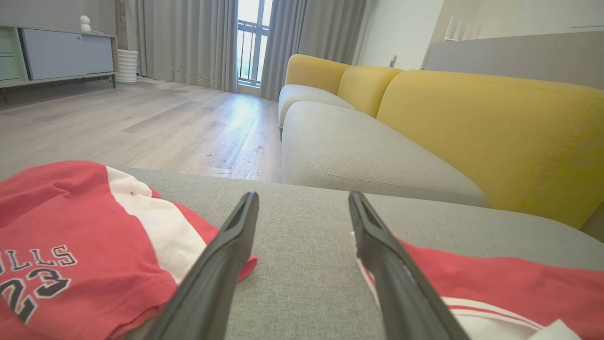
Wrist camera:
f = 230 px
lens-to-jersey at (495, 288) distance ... 0.22 m.
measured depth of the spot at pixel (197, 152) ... 1.31 m.
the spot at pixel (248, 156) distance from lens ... 1.41 m.
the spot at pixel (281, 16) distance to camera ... 3.06 m.
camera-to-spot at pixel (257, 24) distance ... 3.22 m.
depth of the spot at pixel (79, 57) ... 1.78 m.
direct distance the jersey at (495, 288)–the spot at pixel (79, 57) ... 2.77 m.
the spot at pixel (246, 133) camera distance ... 1.79 m.
